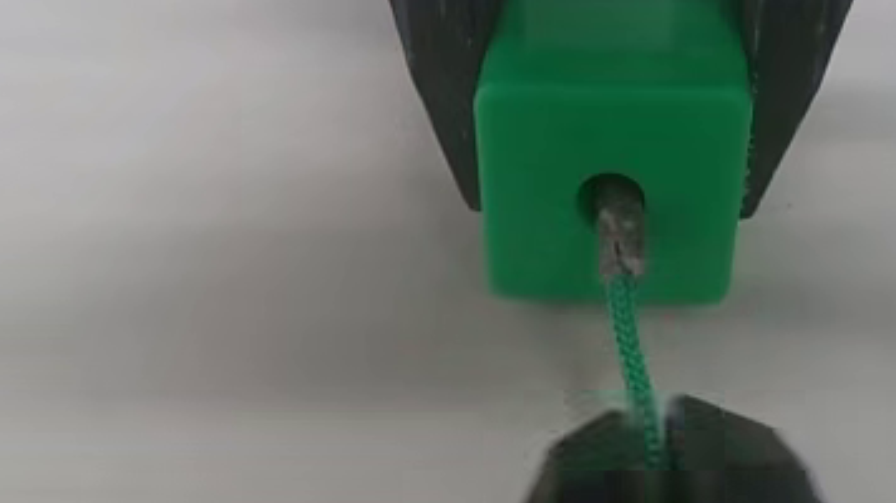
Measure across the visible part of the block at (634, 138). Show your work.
Real size ≈ 2.8 cm
Edges: (476, 136), (745, 140)
Apparent size = √((745 − 476)² + (140 − 136)²) = 269 px
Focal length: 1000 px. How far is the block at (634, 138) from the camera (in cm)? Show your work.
Distance = focal length × real size ÷ apparent size = 1000 × 2.8 ÷ 269 = 10.4 cm
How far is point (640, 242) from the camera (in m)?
0.106
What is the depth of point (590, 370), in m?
0.114
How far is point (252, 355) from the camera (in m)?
0.116
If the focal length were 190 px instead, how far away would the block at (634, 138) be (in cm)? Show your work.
Distance = focal length × real size ÷ apparent size = 190 × 2.8 ÷ 269 = 2.0 cm
